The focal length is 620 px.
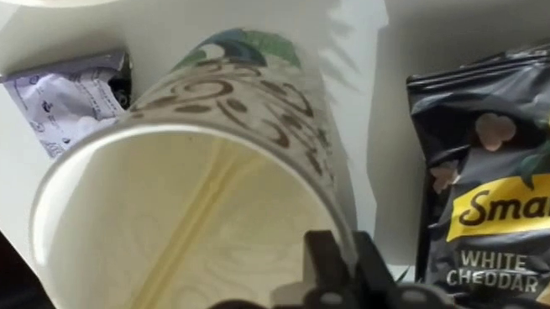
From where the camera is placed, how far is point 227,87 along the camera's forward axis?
0.569 ft

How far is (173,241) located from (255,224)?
0.028 metres

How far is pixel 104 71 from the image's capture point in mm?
299

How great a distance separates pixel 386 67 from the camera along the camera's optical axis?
0.967ft

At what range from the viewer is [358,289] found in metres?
0.137

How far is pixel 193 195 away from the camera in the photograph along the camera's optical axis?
205 millimetres

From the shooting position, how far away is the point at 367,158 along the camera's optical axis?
31.9 centimetres

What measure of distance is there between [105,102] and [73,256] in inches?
5.88

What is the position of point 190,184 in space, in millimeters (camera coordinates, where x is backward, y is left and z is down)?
(-205, 29, 10)

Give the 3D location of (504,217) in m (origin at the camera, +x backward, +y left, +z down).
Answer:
(-0.291, -0.105, 0.030)

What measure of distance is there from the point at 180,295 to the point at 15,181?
0.204 m

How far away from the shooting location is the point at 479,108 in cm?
27.1

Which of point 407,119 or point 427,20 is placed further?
point 407,119

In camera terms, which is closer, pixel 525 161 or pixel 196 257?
pixel 196 257

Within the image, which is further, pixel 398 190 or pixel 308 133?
pixel 398 190

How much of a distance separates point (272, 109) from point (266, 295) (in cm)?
6.0

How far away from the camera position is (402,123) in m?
0.308

